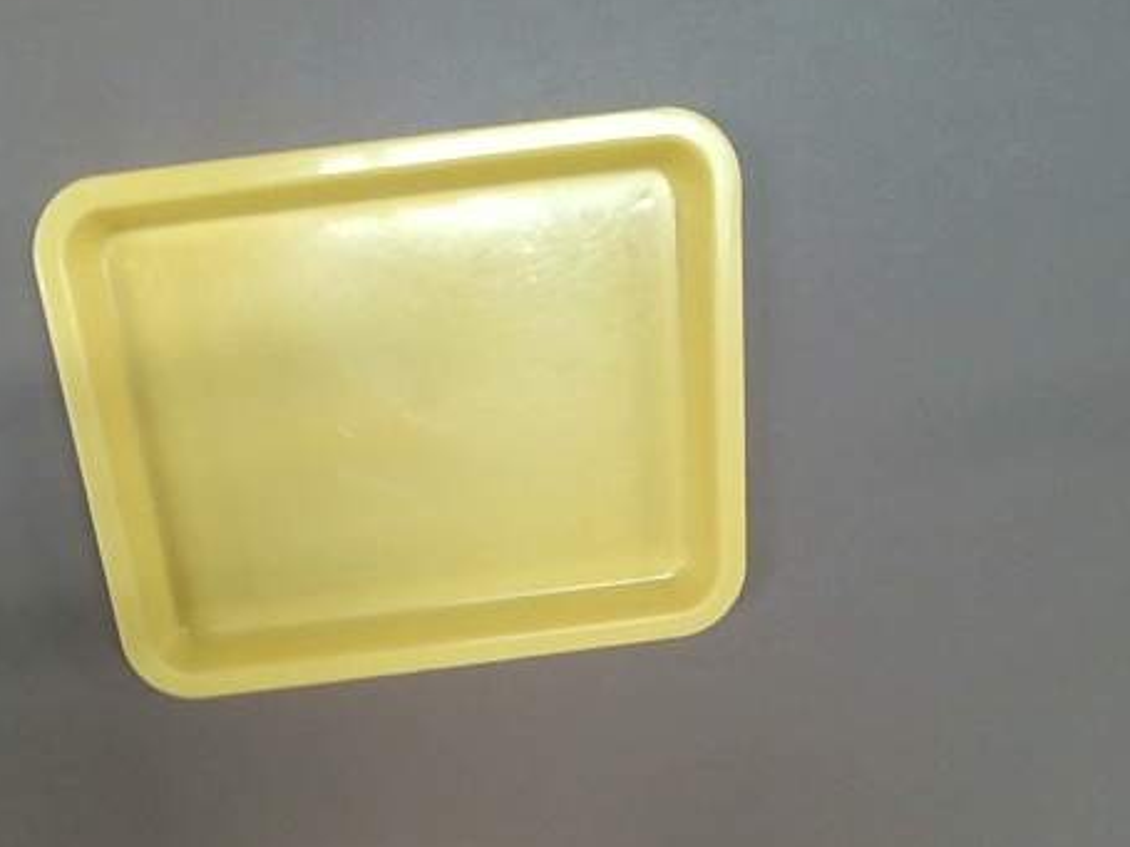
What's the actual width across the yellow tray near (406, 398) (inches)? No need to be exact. 13in
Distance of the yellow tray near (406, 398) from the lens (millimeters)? 499mm
